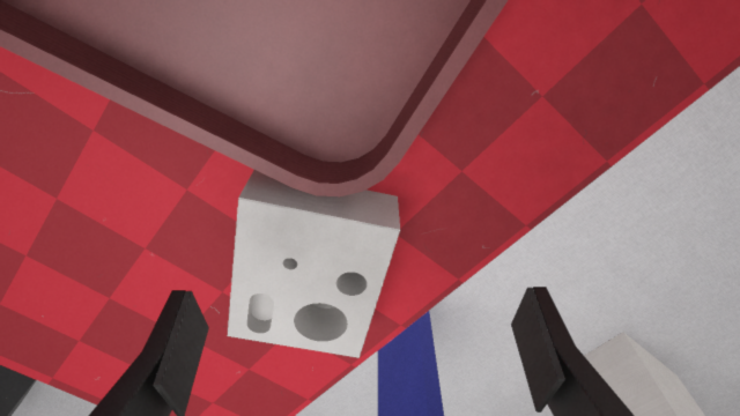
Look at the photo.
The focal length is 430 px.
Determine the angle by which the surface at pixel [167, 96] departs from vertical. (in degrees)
0°
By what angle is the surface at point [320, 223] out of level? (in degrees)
0°
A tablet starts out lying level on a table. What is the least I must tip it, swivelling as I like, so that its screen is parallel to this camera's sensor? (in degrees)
31°
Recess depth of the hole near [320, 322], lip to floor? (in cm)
2 cm
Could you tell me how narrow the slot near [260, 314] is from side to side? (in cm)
1 cm
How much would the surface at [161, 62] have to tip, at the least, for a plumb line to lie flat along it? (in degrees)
90°
